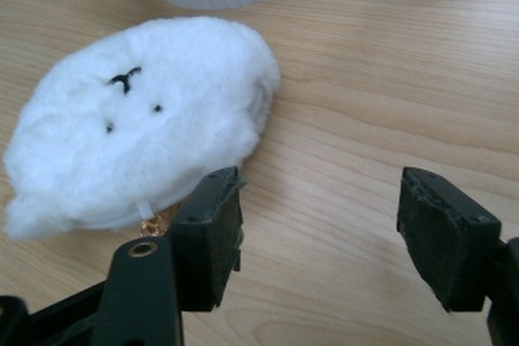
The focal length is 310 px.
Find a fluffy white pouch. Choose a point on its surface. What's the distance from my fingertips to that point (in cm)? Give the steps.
Where the fingertips would meet: pixel (319, 196), depth ≈ 11.2 cm
Fluffy white pouch: pixel (146, 111), depth ≈ 15.1 cm
Forward = object depth − fingertip depth = 15.1 − 11.2 = 3.9 cm
Right of the fingertips ≈ -8.1 cm
Down from the fingertips ≈ -3.8 cm
Total distance = √(forward² + right² + down²) = √(3.9² + (-8.1)² + (-3.8)²) = 9.8 cm
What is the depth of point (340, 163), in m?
0.155
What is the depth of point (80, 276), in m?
0.155
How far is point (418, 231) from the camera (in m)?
0.090
